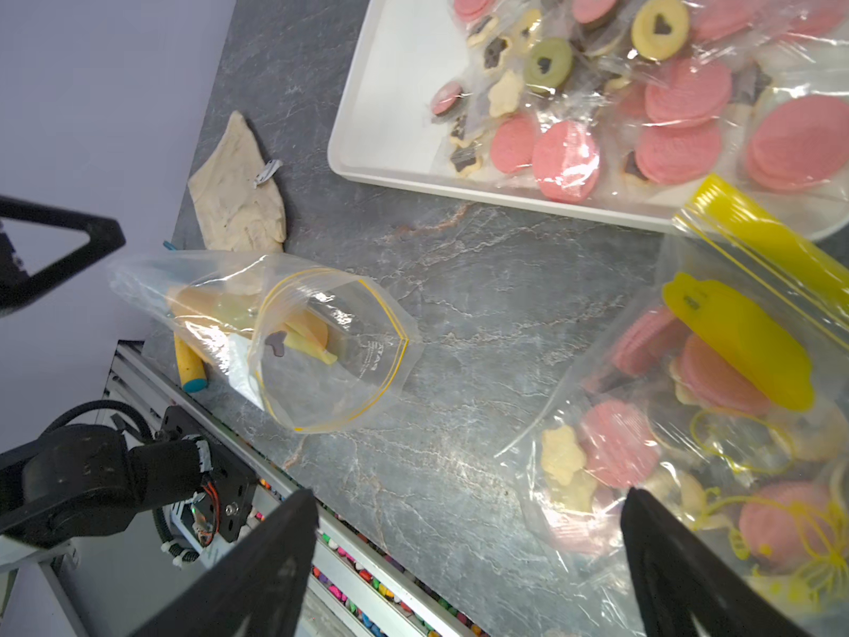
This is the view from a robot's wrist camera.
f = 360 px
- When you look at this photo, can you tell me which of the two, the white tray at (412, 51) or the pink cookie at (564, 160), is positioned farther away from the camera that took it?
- the white tray
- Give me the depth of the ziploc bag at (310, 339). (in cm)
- 33.8 cm
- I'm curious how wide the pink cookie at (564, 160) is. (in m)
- 0.044 m
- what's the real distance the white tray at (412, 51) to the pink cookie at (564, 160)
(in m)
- 0.218 m
